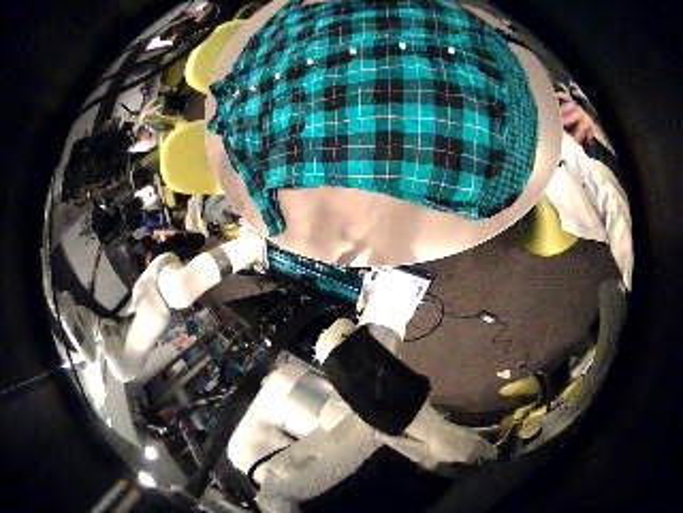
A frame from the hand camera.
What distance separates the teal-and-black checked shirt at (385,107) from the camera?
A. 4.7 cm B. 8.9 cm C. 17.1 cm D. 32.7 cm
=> C.
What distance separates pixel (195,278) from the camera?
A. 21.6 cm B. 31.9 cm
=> B.
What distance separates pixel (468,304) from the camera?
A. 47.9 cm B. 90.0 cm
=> B.
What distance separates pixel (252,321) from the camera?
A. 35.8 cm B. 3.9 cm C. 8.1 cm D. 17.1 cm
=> A.
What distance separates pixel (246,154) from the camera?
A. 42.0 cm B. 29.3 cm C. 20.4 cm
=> B.
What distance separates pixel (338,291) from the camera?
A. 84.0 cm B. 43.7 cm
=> B.
